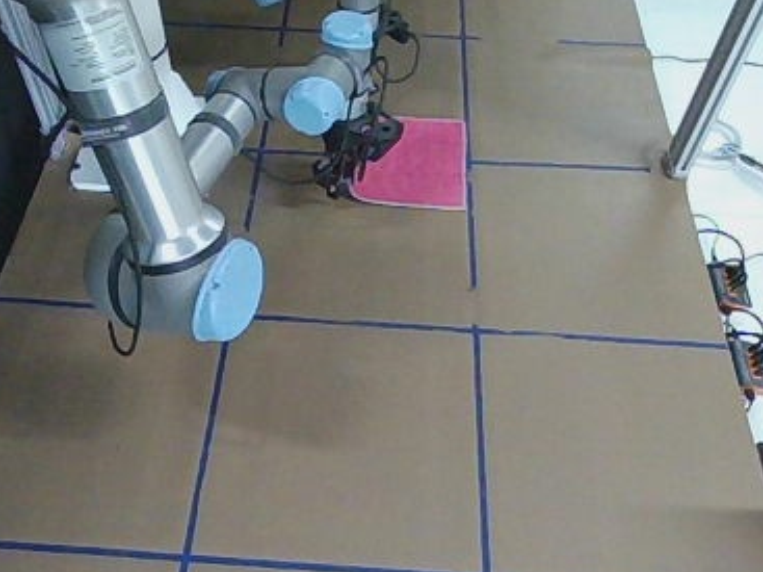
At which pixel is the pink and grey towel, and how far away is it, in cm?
(425, 165), 144.8 cm
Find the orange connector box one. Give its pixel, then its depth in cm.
(730, 281), 137.1 cm
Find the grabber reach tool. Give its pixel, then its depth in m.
(720, 142), 1.631 m
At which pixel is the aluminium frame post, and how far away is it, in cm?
(716, 84), 126.3 cm
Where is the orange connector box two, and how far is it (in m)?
(749, 350), 1.292 m
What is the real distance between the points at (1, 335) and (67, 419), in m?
0.200
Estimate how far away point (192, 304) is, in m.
0.827
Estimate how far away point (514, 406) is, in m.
1.153
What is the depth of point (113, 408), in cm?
115.0
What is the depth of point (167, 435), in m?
1.124
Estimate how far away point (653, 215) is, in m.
1.386
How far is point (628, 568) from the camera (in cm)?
101.4
